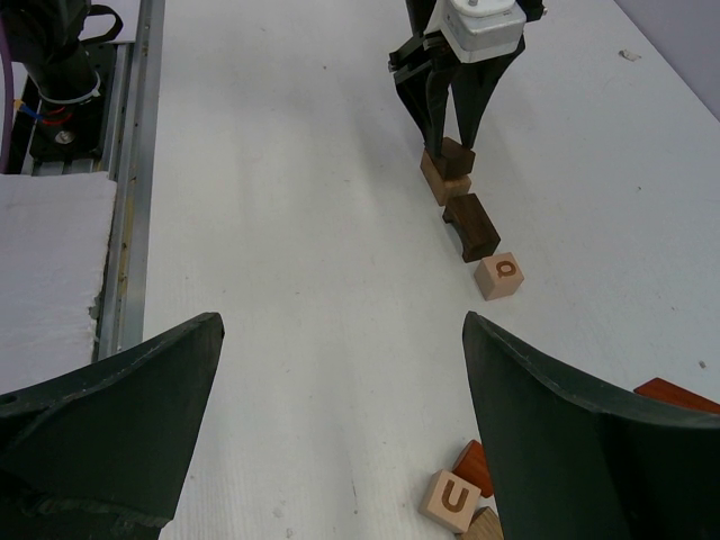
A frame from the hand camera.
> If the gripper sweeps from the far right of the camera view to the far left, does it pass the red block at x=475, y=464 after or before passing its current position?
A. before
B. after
A
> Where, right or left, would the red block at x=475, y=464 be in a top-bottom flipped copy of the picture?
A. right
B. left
A
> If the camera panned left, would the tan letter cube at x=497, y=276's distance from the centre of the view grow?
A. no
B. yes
B
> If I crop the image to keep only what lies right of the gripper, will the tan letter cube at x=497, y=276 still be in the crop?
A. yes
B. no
A
